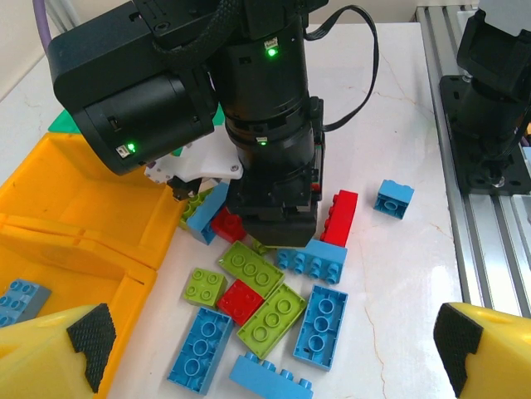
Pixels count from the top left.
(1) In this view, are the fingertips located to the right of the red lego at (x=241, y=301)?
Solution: Yes
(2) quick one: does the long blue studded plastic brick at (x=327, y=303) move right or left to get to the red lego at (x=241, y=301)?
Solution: left
